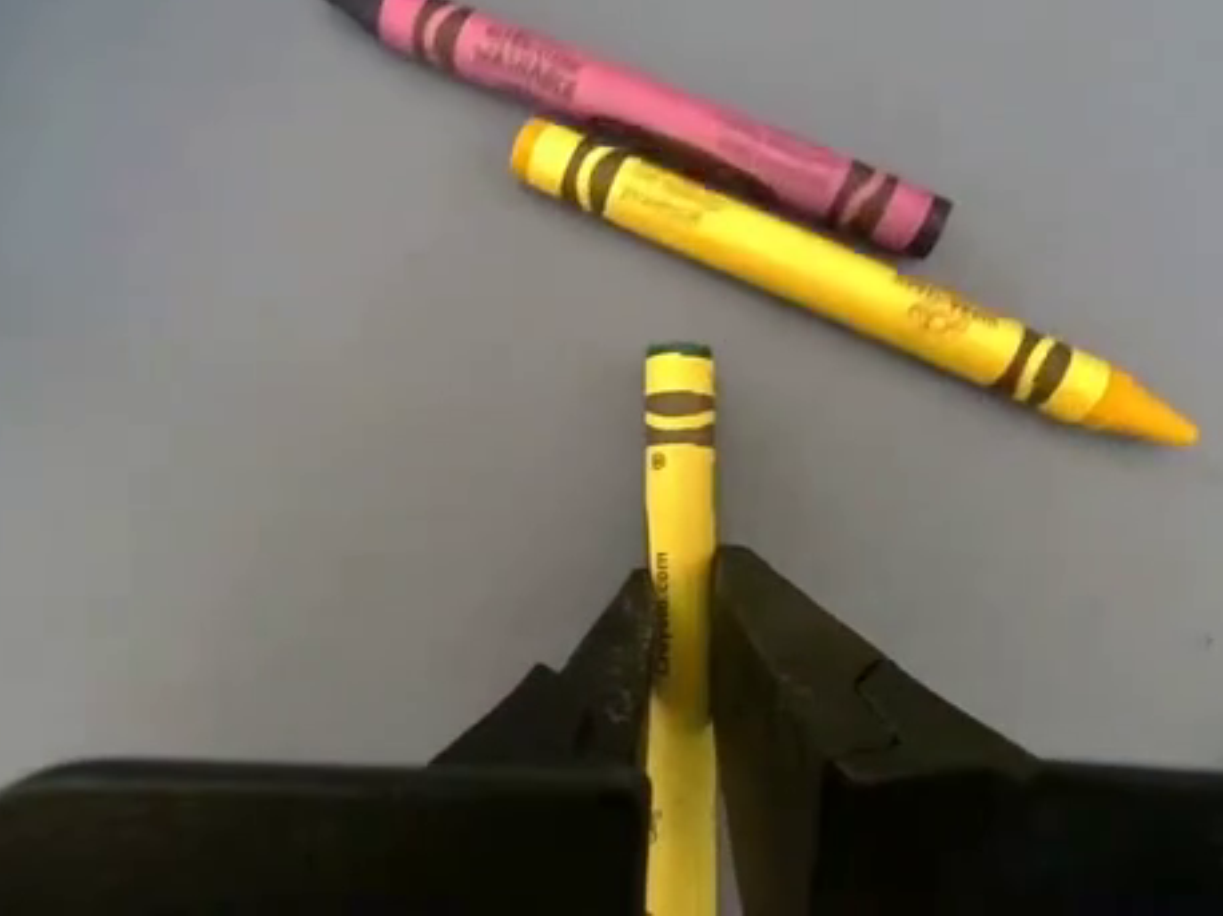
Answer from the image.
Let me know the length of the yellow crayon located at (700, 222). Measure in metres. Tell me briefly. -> I'd put the yellow crayon located at (700, 222) at 0.090 meters.
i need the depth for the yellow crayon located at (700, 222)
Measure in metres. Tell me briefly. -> The depth is 0.106 meters.
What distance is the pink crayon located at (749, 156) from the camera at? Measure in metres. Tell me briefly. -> Depth: 0.108 meters.
